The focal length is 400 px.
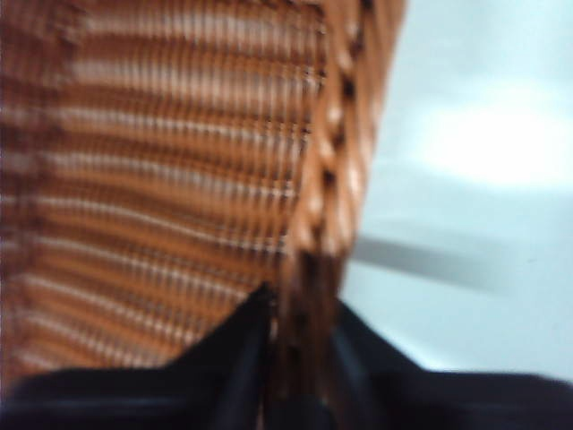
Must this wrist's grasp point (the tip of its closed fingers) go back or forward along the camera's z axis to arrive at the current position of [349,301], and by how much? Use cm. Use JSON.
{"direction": "forward", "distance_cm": 3.8}

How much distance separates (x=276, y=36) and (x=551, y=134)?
0.338ft

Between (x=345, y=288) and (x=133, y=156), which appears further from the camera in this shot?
(x=133, y=156)

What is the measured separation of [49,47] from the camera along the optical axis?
0.621 feet

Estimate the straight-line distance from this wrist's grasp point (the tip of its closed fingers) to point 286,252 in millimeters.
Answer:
39

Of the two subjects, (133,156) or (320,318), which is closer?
(320,318)

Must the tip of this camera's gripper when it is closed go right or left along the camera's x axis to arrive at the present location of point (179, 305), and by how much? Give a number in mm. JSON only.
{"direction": "left", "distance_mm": 51}

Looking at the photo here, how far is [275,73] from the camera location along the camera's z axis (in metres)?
0.154

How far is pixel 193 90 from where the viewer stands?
16.7 cm

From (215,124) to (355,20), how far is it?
0.084 metres

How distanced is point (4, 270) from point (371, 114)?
198 mm

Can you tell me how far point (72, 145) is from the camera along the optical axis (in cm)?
19.5

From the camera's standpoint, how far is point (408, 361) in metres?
0.085

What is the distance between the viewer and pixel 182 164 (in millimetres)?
173

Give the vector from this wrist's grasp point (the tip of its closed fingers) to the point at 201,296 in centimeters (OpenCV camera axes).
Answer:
(-4.0, 0.5, 4.9)

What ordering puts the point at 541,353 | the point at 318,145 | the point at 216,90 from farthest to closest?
1. the point at 216,90
2. the point at 541,353
3. the point at 318,145

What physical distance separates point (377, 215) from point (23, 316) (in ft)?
0.603

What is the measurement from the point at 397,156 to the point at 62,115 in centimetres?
15.9

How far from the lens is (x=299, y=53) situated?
0.152 m

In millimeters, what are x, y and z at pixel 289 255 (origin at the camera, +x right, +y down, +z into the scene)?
(-1, 11, 104)

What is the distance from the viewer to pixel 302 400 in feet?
0.297

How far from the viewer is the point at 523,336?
0.452 ft

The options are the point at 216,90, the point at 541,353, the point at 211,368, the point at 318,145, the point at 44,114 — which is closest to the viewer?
the point at 211,368

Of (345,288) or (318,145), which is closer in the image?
(318,145)

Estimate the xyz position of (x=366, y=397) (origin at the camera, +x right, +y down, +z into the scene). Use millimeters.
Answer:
(13, 32, 71)

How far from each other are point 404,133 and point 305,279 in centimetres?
7.6

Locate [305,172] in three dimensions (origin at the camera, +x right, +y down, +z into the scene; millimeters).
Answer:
(3, -10, 102)
